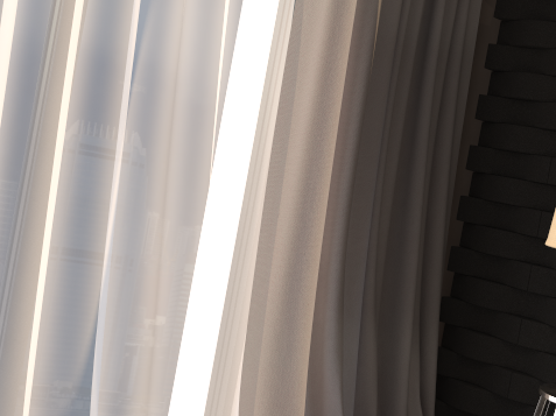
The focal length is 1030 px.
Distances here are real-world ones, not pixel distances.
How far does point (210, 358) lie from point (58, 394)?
21.8 inches

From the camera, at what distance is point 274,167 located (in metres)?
3.32

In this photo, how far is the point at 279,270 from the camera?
11.2 feet

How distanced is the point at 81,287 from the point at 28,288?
18 cm

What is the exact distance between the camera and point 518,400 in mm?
3617

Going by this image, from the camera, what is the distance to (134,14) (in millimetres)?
2796

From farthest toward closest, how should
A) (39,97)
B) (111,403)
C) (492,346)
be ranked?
(492,346) > (111,403) > (39,97)

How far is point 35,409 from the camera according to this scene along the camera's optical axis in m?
2.91

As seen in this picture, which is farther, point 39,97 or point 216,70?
point 216,70

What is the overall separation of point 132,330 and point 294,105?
856 millimetres

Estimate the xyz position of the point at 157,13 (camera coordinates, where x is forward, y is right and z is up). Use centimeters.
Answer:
(292, -31, 53)

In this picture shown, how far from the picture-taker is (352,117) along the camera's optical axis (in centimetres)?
343

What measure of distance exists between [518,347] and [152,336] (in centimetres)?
137

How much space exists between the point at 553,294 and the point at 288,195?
1.01 metres

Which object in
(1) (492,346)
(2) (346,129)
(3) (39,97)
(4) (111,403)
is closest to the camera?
(3) (39,97)

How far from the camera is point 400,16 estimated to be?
11.9 feet

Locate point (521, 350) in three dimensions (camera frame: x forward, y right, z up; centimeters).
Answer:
(367, 88, -52)

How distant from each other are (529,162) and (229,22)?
4.09 feet

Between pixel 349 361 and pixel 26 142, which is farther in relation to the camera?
pixel 349 361

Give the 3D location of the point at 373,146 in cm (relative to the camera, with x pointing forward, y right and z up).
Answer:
(357, 33, 21)

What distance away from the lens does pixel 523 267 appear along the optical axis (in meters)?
3.65

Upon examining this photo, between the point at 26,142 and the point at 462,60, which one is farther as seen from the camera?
the point at 462,60

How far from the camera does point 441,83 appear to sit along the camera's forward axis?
3.85 meters
